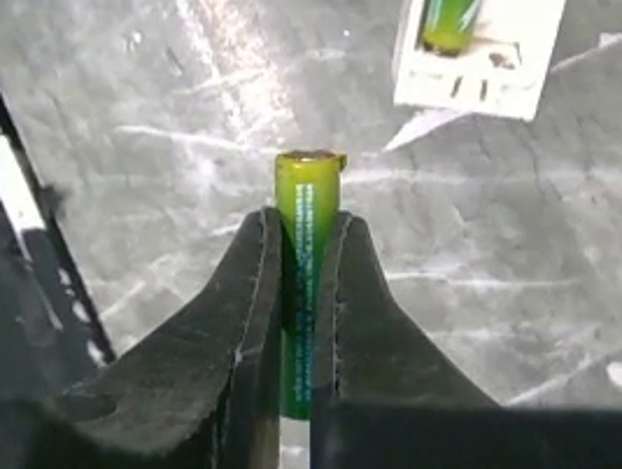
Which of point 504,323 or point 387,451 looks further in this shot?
point 504,323

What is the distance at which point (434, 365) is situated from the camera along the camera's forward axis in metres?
0.087

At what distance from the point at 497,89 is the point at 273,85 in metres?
0.099

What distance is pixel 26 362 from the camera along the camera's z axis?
29.1cm

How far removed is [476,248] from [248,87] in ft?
0.264

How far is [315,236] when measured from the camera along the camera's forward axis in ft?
0.439

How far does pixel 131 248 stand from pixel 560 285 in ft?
0.414

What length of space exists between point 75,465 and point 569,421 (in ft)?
0.071

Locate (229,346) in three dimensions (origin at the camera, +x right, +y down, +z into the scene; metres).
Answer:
(-0.008, 0.011, 0.092)

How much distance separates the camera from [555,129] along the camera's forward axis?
9.89 inches

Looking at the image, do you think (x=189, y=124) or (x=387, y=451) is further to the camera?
(x=189, y=124)

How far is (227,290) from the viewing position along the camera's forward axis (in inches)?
4.30

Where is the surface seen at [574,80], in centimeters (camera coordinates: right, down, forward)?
(7.3, -4.2, 24.8)

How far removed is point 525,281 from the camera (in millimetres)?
258

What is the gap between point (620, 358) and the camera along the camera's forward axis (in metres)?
0.256

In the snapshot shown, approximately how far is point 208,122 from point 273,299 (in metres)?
0.171

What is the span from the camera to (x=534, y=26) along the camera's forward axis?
0.172 metres

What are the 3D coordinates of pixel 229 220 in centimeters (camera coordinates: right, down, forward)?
(-2.4, -0.5, 27.3)

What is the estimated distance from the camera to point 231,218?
0.273 m

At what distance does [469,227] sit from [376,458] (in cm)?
23.0
